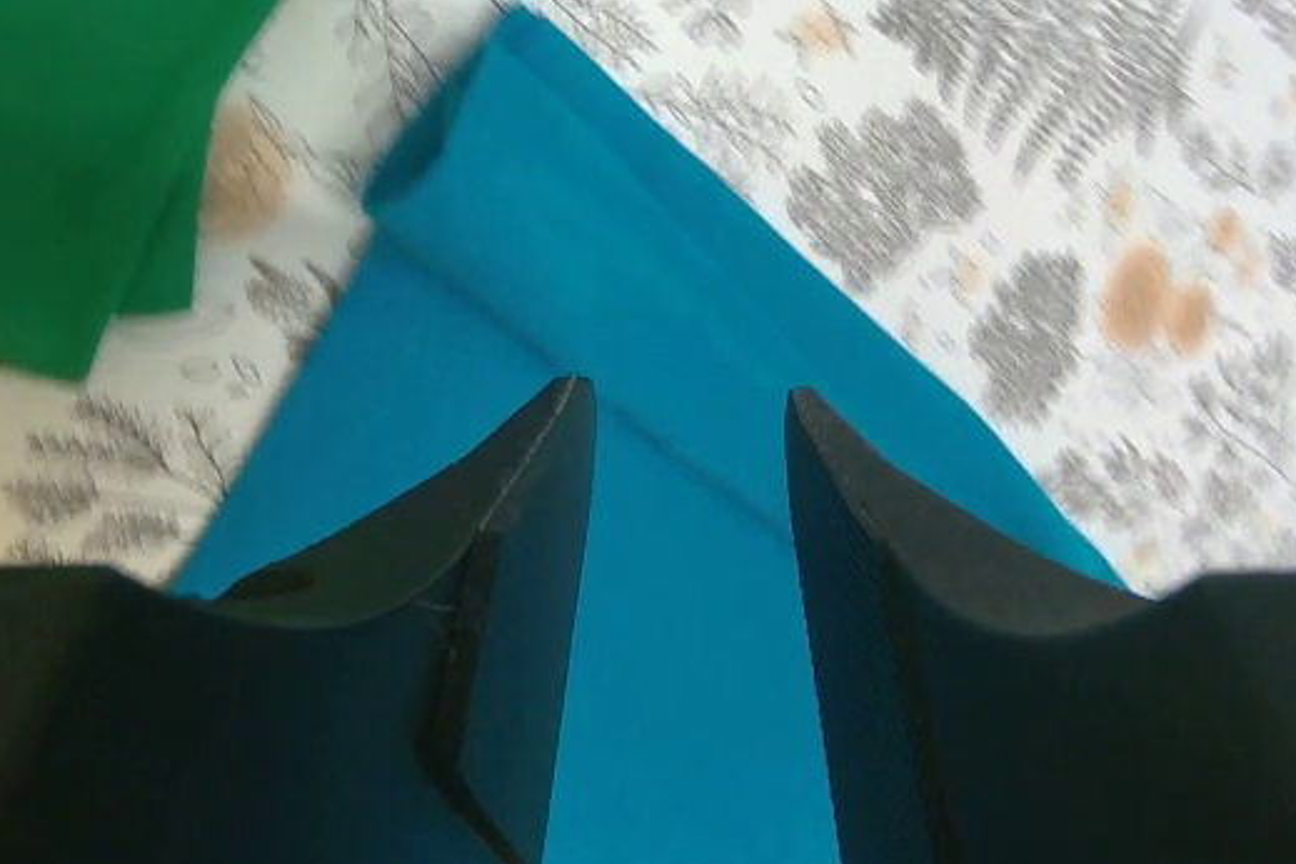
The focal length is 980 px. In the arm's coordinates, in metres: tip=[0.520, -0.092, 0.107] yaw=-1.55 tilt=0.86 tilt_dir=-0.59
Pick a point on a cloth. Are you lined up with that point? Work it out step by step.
Cloth: pixel (550, 240)
Going straight down, the gripper lands at: (480, 305)
Gap right in the image ≈ 0.015 m
Gap up in the image ≈ 0.014 m
Image right, in the arm's axes = (cos(yaw), sin(yaw)) = (cos(-1.55), sin(-1.55)) = (0.021, -1.000)
Image up, in the arm's axes = (-sin(yaw), cos(yaw)) = (1.000, 0.021)
Move = gap right × image right + gap up × image up = 0.015 × (0.021, -1.000) + 0.014 × (1.000, 0.021) = (0.014, -0.015) m
Goal = tip + move = (0.520, -0.092) + (0.014, -0.015) = (0.534, -0.107) m
Distance to move = √(0.014² + (-0.015)²) = 0.021 m
Lined up (within 0.02 m)? 0.021 ≥ 0.02, so no
